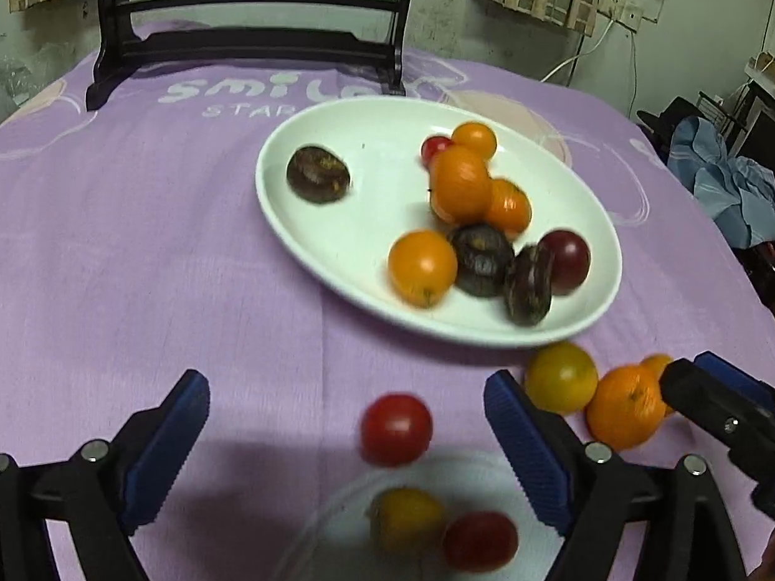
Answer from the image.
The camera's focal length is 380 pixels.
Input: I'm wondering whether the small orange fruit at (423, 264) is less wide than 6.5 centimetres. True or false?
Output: True
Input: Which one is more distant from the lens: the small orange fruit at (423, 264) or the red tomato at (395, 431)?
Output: small orange fruit
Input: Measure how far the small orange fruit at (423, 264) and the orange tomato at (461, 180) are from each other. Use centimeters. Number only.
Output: 5.8
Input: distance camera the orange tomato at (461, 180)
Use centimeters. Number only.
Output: 20.1
